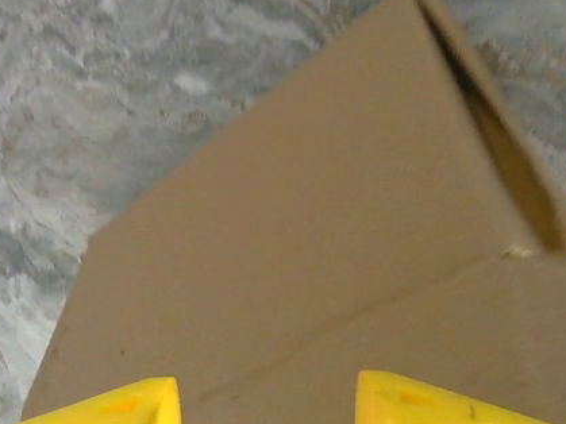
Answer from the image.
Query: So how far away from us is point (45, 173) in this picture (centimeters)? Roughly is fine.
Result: It's roughly 47 cm from the lens.
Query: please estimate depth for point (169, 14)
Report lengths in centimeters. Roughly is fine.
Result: Approximately 37 cm.
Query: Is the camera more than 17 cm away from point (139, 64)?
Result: yes
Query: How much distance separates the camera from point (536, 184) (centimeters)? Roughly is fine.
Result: Depth: 25 cm.
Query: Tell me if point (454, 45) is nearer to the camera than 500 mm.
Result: yes
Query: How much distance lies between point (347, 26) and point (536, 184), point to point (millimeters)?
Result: The distance is about 133 mm.
